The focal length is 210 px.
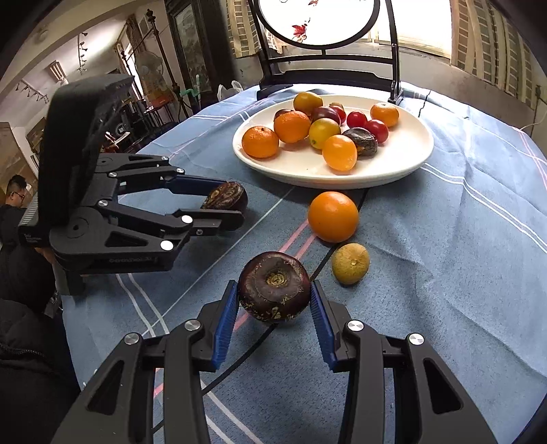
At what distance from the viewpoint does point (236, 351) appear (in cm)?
11.9

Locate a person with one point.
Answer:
(14, 202)

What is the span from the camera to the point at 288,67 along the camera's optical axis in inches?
41.79

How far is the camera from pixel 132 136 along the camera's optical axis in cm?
291.4

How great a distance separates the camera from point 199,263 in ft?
0.56

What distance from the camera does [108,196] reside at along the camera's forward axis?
0.361 ft

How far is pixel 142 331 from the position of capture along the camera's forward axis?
0.434ft

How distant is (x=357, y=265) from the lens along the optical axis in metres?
0.12

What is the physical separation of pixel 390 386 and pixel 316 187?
0.16 metres

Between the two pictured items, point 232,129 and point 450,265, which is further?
point 232,129

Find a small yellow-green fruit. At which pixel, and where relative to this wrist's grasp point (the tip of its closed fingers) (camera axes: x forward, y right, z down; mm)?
[350, 263], offset (-7, 45, -18)

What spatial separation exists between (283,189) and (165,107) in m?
3.25

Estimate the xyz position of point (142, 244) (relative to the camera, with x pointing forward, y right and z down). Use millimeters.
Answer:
(103, -76, 7)

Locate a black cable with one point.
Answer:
(320, 268)

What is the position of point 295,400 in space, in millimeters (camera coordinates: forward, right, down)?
(93, 12, 97)

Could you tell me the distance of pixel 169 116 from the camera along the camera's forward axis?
2.58m

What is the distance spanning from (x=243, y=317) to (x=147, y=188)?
135 mm

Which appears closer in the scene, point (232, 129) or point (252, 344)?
point (252, 344)

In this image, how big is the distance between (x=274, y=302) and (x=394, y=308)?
8.0 cm

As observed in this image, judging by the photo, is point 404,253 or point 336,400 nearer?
point 336,400
